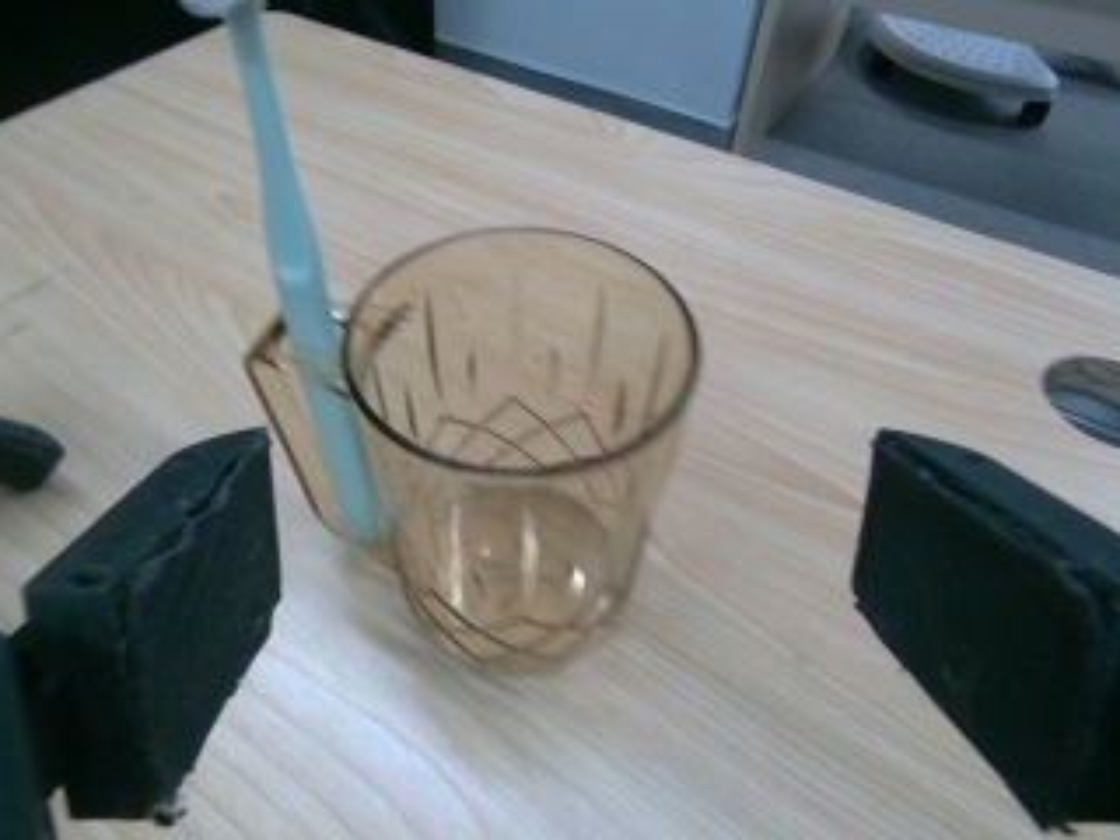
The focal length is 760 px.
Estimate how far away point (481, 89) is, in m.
0.47
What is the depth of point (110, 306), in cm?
32.9
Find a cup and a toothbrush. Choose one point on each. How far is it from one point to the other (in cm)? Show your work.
Cup: pixel (523, 344), depth ≈ 21.7 cm
Toothbrush: pixel (295, 257), depth ≈ 17.3 cm
Offset in the image plane ≈ 5.5 cm
Depth offset = 21.7 - 17.3 = 4.4 cm
Total distance = √(offset in the image plane² + depth offset²) = √(5.5² + 4.4²) = 7.0 cm
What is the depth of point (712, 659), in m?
0.22
